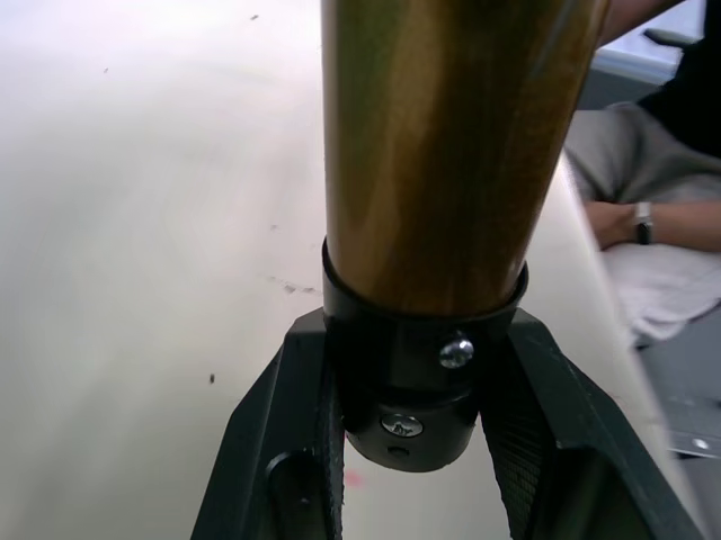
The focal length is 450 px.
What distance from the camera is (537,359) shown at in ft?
0.225

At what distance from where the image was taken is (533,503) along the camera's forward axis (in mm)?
64

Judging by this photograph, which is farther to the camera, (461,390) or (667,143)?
(667,143)

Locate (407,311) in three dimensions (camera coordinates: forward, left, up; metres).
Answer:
(0.063, -0.007, -0.006)

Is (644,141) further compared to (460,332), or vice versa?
(644,141)

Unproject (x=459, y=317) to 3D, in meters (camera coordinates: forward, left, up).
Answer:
(0.063, -0.014, -0.007)

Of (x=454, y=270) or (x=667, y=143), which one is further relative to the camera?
(x=667, y=143)

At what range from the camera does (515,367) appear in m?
0.069

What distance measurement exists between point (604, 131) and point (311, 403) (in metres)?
0.988

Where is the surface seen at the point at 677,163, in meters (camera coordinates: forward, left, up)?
(0.831, -0.595, 0.199)

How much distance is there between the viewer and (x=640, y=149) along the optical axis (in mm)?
865

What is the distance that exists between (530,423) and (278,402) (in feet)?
0.118

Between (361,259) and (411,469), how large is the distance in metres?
0.050

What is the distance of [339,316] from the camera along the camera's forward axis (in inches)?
2.77

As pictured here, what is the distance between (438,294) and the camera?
61mm

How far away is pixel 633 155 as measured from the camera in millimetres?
866

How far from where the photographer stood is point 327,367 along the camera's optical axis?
0.234ft

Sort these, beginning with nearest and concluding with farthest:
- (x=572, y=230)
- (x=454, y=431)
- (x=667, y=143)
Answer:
1. (x=454, y=431)
2. (x=572, y=230)
3. (x=667, y=143)

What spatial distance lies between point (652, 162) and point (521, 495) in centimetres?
97.9

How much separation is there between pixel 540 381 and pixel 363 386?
0.028 metres

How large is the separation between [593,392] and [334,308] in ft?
0.132

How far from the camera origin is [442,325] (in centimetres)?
6.3

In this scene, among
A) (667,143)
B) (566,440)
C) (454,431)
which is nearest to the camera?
(566,440)
